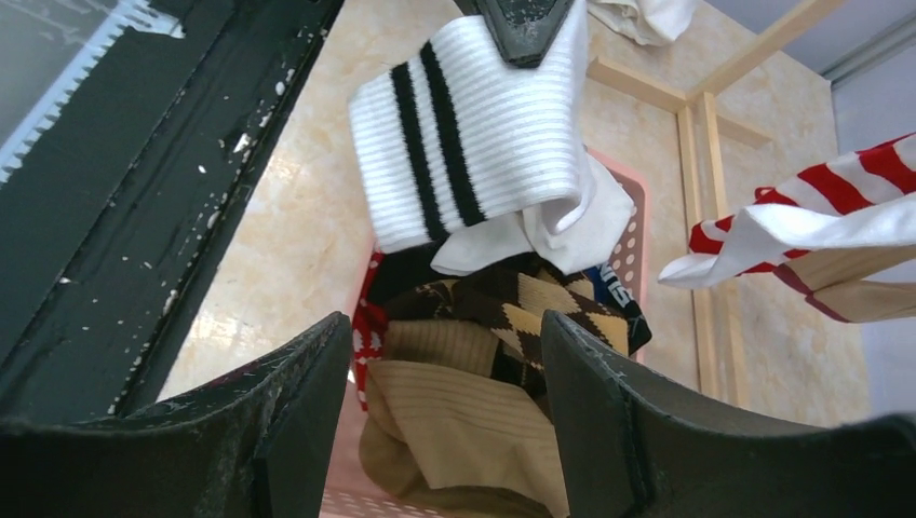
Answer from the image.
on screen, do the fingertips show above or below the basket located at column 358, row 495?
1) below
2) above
2
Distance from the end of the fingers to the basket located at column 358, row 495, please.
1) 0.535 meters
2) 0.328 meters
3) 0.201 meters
3
